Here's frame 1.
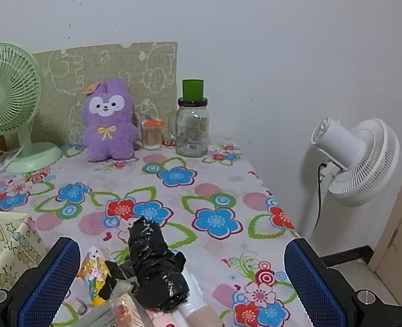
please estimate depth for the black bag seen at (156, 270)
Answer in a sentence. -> The range from the camera to the black bag seen at (156, 270) is 23.7 cm.
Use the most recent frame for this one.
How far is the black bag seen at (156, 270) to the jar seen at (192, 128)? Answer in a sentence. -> The estimated distance from the jar seen at (192, 128) to the black bag seen at (156, 270) is 43.4 cm.
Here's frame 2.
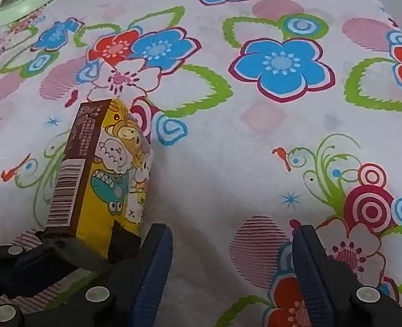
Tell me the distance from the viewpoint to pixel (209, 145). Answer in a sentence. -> Pixel (209, 145) has a depth from the camera of 19.5 cm.
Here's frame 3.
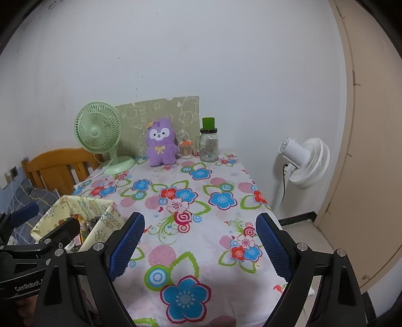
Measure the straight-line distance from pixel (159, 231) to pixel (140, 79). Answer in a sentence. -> The Euclidean distance from pixel (159, 231) to pixel (140, 79) measures 66.5 cm.
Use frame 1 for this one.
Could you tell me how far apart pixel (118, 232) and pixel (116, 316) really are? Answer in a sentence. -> The straight-line distance between pixel (118, 232) and pixel (116, 316) is 19.4 cm.
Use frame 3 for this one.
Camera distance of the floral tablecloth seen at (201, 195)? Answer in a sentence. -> The estimated depth of the floral tablecloth seen at (201, 195) from the camera is 45.3 cm.
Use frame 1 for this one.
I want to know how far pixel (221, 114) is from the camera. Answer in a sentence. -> From where the picture was taken, pixel (221, 114) is about 77.4 cm away.
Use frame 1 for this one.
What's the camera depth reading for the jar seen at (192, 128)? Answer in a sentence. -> As far as I can tell, the jar seen at (192, 128) is 62.8 cm from the camera.
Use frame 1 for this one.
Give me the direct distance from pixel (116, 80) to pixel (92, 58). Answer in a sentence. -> As the crow flies, pixel (116, 80) to pixel (92, 58) is 9.6 cm.
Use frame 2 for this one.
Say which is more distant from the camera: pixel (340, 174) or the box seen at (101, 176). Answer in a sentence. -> For pixel (340, 174) versus the box seen at (101, 176), the deeper object is pixel (340, 174).
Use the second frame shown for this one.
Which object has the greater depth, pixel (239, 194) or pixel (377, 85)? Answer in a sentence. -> Ranking pixel (239, 194) and pixel (377, 85) by depth, the farther comes out as pixel (377, 85).
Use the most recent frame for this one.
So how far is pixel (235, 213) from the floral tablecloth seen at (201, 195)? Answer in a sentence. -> Measured point to point, pixel (235, 213) and the floral tablecloth seen at (201, 195) are 11.9 cm apart.
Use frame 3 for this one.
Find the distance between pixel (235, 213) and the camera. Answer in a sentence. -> The camera's distance to pixel (235, 213) comes out to 38.1 cm.
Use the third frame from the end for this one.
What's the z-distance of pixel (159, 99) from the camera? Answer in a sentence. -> The camera is separated from pixel (159, 99) by 72.5 cm.
